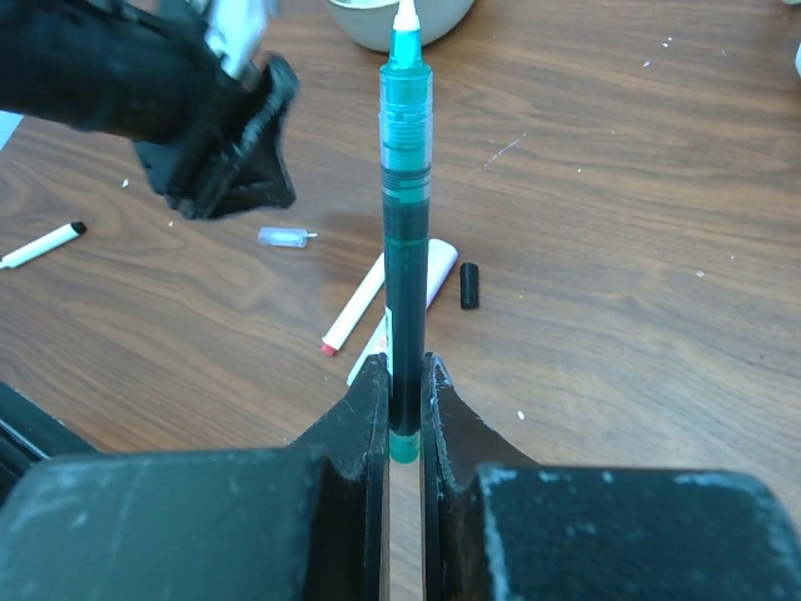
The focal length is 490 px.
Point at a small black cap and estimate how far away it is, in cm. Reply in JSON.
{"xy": [468, 269], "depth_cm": 33.7}
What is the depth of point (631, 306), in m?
0.306
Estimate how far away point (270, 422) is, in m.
0.355
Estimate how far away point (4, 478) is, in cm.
40.1
